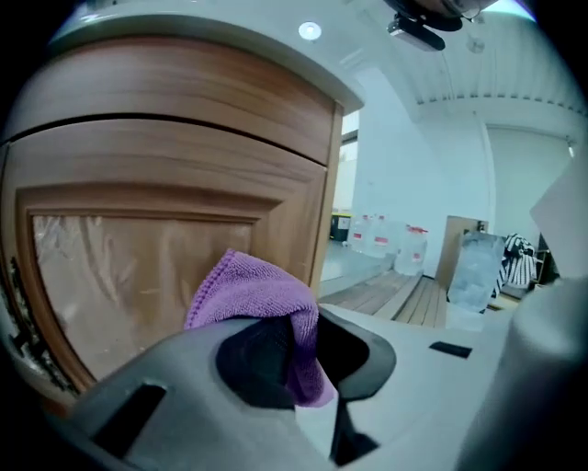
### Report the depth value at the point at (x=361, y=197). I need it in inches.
About 100.7 in from the camera.

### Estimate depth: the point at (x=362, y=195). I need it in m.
The camera is 2.541 m from the point at (x=362, y=195).

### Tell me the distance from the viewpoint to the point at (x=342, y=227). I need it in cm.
268.4 cm, roughly.

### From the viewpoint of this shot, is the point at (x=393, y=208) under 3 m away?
Yes.

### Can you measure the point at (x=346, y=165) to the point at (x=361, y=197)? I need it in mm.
Roughly 1282 mm in a straight line.

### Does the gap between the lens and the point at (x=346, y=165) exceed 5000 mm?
No.

